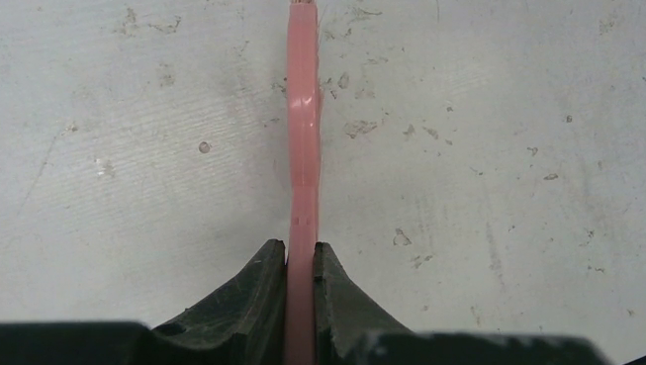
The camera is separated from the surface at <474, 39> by 30.2 centimeters.
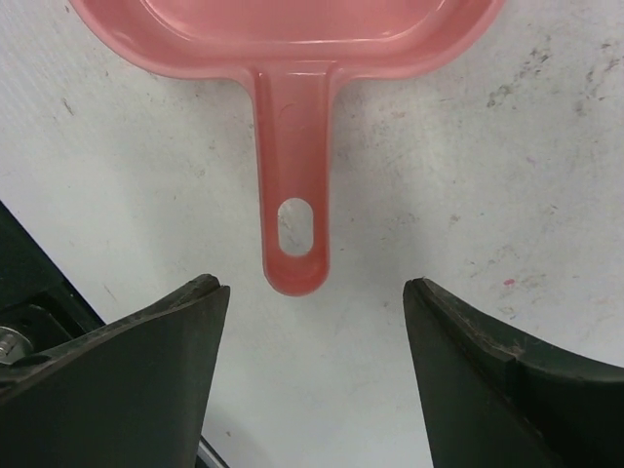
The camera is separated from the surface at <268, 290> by 22.4 centimeters.
